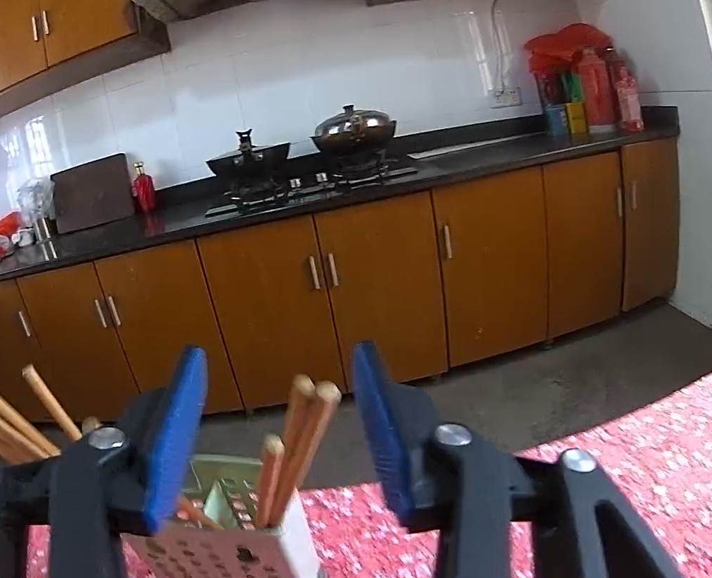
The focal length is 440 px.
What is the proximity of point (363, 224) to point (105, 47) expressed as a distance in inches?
45.57

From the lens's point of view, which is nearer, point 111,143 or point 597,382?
point 597,382

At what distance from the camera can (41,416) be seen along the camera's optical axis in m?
1.485

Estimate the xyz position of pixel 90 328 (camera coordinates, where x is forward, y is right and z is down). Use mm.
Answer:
(1360, -945, 164)

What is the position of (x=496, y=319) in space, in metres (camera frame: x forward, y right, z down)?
(1.534, 0.513, 0.116)

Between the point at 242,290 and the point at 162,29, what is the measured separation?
1.166 metres

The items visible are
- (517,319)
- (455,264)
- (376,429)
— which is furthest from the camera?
(517,319)

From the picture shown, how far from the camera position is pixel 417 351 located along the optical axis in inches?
60.58

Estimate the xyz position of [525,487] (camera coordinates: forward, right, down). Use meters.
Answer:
(0.077, 0.035, 0.040)

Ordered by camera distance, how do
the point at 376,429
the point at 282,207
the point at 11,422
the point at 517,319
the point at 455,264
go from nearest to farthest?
1. the point at 376,429
2. the point at 11,422
3. the point at 282,207
4. the point at 455,264
5. the point at 517,319

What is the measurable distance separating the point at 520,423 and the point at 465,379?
1.087 feet

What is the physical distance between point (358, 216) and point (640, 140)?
116.2 centimetres

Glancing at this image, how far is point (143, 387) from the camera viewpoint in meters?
1.467

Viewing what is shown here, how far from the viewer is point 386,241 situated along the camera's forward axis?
1.378 metres

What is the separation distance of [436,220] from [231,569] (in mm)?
1242

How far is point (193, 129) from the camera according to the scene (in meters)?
1.693

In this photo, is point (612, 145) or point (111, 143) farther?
point (111, 143)

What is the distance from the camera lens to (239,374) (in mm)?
1495

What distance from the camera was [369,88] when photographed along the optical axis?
5.678 ft

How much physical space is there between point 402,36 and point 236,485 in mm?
1878

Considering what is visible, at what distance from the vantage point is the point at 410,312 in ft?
4.852

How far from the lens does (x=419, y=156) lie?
175.4cm

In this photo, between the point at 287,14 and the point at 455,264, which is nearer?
the point at 455,264
